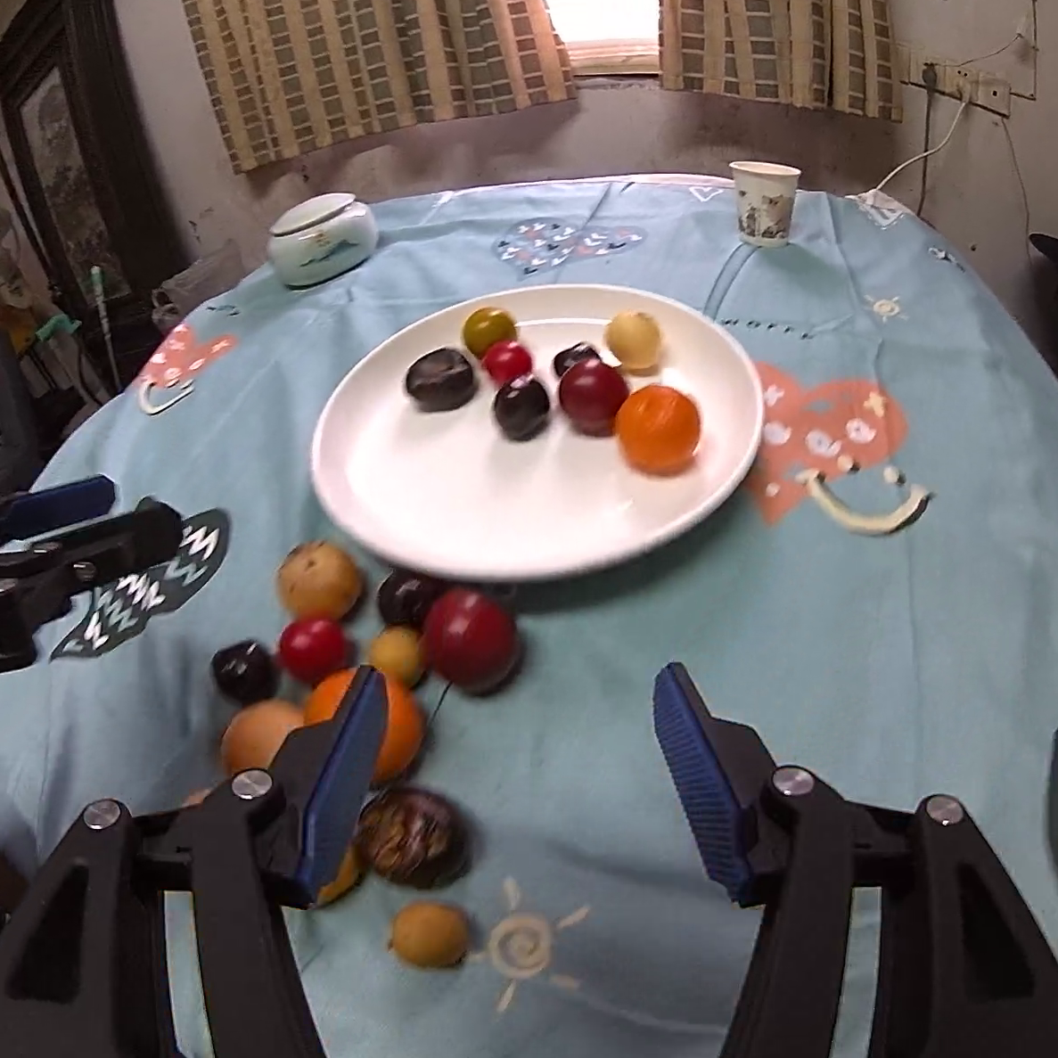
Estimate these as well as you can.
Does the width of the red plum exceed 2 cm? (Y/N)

Y.

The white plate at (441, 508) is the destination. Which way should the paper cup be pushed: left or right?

Left.

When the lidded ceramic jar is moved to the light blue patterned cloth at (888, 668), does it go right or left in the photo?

Right.

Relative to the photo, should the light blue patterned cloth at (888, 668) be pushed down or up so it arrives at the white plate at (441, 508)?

Up.

